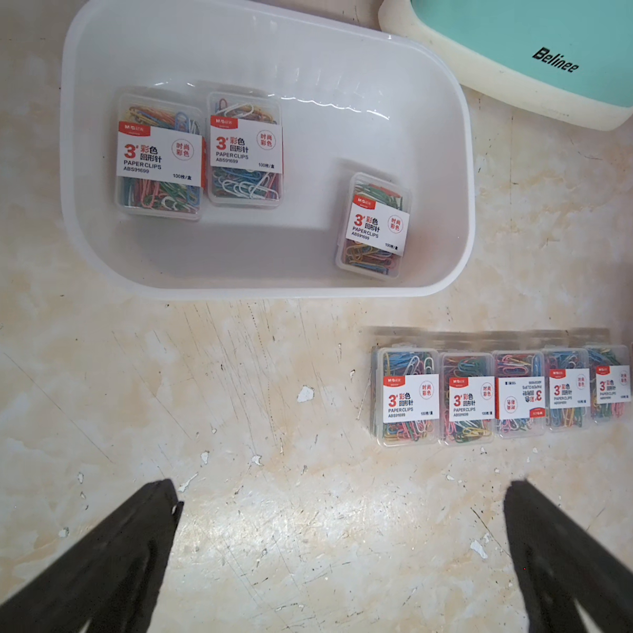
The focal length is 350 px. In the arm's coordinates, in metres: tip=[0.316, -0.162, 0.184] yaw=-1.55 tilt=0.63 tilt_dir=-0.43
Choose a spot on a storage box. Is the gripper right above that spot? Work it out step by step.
Storage box: at (316, 102)
Going straight down, the gripper lands at: (260, 400)
Gap right in the picture: about 0.038 m
Gap up in the picture: about 0.214 m
Picture right, in the arm's axes = (cos(yaw), sin(yaw)) = (cos(-1.55), sin(-1.55)) = (0.021, -1.000)
Picture up, in the arm's axes = (-sin(yaw), cos(yaw)) = (1.000, 0.021)
Move = gap right * picture right + gap up * picture up = 0.038 * (0.021, -1.000) + 0.214 * (1.000, 0.021) = (0.215, -0.034) m
Target = tip + move = (0.316, -0.162) + (0.215, -0.034) = (0.531, -0.196) m
Distance to move = sqrt(0.215^2 + (-0.034)^2) = 0.218 m
Lined up (within 0.02 m)? 0.218 >= 0.02, so no
